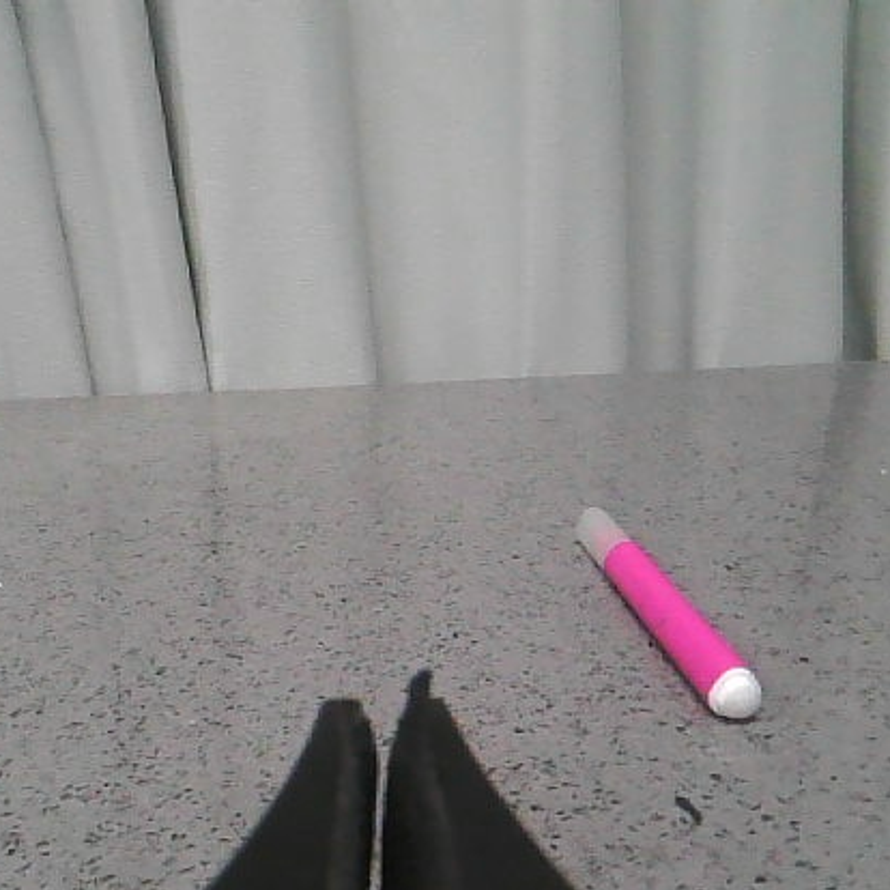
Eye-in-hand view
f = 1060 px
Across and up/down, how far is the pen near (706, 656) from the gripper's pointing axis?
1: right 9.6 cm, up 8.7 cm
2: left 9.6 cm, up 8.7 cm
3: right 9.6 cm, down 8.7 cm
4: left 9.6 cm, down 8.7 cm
3
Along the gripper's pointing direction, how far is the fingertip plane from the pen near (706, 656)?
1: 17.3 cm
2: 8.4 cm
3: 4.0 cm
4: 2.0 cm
1
